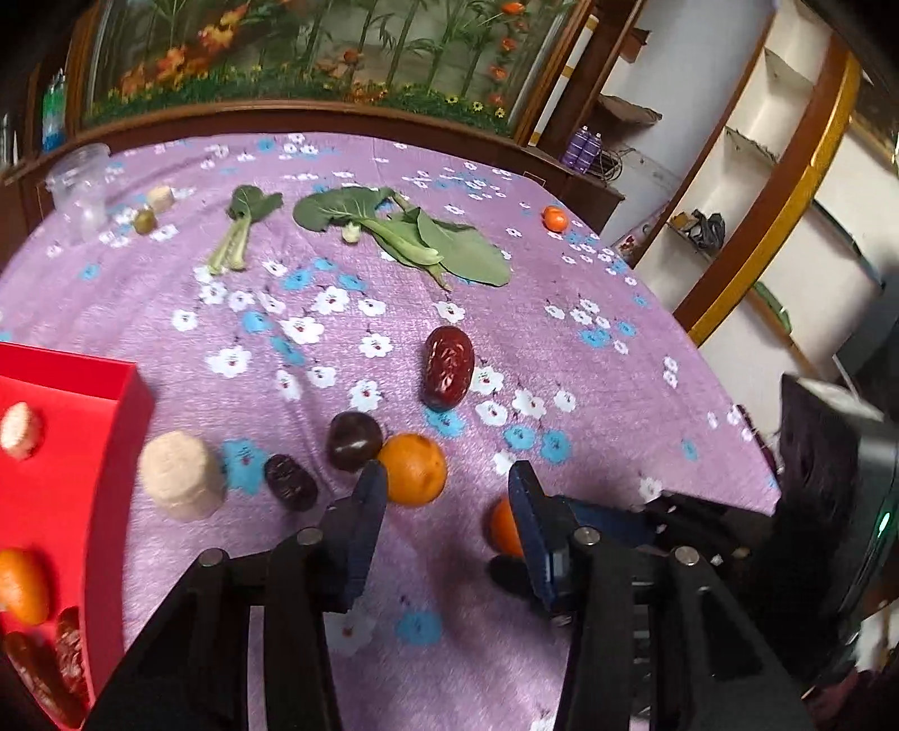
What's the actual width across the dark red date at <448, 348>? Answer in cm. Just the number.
2.8
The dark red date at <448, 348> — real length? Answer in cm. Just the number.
4.9
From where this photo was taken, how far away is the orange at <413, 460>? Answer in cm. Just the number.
14.1
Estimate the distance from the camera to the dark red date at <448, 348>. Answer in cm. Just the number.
18.8
